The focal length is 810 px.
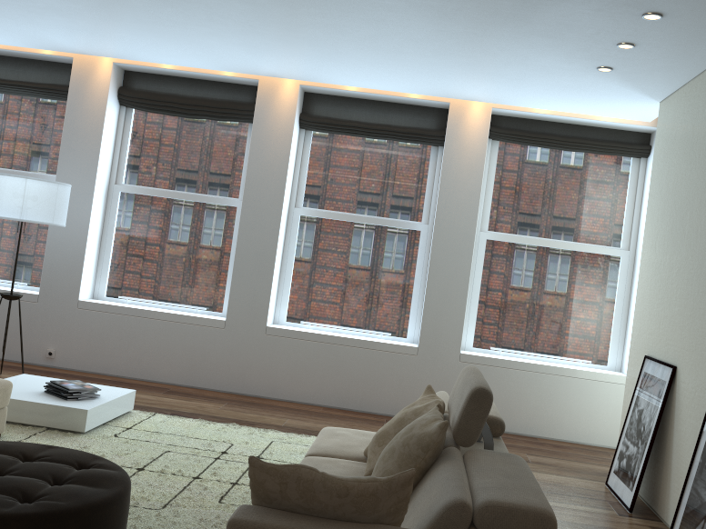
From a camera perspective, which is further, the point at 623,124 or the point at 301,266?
the point at 301,266

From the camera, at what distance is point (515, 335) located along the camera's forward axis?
25.6ft

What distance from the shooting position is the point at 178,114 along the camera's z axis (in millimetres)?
8056

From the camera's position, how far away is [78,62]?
7870mm

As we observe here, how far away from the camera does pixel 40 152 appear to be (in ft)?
27.2

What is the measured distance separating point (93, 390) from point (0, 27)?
135 inches

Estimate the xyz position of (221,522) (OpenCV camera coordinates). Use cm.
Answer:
(-65, 127, 404)

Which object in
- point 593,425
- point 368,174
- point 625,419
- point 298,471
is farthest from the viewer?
point 368,174

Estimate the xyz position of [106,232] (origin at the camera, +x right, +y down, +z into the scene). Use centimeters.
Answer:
(-247, -33, 817)

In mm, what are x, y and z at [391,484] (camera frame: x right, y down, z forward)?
(118, 669, 2477)

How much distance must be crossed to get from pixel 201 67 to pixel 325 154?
57.2 inches

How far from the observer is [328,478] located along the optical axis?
247 centimetres

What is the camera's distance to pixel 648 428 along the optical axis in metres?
5.39

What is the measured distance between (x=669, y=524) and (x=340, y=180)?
14.4 ft

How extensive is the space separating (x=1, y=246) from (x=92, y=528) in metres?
5.90

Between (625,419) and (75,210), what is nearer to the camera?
(625,419)

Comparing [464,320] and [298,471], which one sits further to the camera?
[464,320]

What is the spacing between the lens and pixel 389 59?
6271 millimetres

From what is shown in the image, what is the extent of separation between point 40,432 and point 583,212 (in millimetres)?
5194

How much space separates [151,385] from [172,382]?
23 centimetres

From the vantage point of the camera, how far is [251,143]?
7.72 meters

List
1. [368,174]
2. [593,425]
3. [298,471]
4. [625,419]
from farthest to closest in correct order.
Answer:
[368,174] > [593,425] > [625,419] > [298,471]

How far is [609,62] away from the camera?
552cm
